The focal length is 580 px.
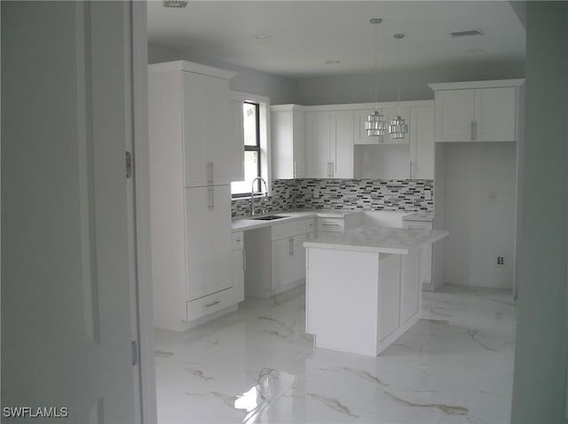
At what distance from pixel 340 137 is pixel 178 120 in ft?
10.1

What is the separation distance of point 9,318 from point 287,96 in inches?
287

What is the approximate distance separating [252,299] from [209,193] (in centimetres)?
169

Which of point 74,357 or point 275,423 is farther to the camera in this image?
point 275,423

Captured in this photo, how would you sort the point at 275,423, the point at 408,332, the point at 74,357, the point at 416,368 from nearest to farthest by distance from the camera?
the point at 74,357, the point at 275,423, the point at 416,368, the point at 408,332

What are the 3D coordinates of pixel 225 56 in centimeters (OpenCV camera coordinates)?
(-65, -175, 648)

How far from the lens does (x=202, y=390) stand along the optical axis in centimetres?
400

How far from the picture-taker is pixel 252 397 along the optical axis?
12.7 ft

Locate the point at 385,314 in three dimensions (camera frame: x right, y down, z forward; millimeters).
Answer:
(849, 857, 4832)

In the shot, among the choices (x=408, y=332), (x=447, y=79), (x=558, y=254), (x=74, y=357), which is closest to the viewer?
(x=74, y=357)

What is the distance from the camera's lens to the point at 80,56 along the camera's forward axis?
1.47 m

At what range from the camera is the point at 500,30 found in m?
5.28

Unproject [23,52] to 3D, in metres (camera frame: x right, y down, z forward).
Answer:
(-0.60, -0.37, 1.33)

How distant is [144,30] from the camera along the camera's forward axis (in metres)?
1.70

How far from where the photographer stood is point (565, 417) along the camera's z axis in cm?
194

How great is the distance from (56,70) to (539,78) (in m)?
1.62

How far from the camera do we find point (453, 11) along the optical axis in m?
4.61

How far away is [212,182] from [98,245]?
4.04 metres

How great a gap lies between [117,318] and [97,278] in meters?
0.14

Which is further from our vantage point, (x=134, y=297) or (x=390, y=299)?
(x=390, y=299)

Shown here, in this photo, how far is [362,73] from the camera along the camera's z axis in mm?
7863

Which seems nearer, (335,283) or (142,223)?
(142,223)

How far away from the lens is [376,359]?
4.61m
